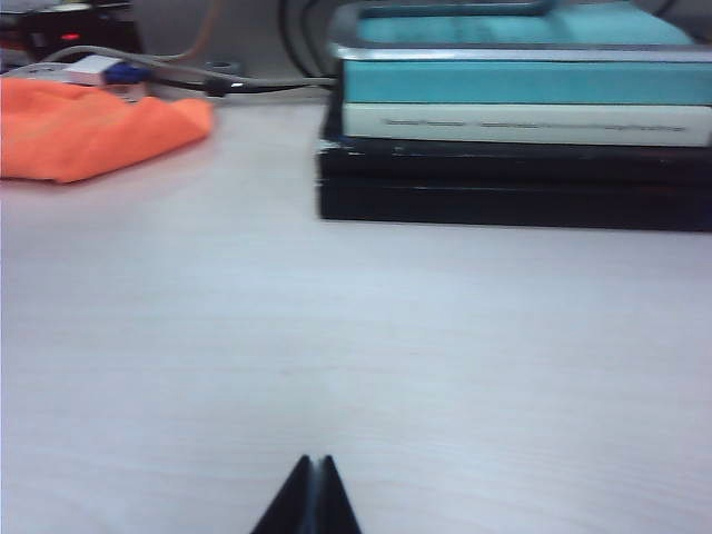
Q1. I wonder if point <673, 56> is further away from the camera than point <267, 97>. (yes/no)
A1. no

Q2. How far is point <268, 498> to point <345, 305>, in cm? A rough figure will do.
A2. roughly 12 centimetres

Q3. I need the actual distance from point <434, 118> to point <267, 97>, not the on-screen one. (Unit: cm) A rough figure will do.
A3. roughly 27 centimetres

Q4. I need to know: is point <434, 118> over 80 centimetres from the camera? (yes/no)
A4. no

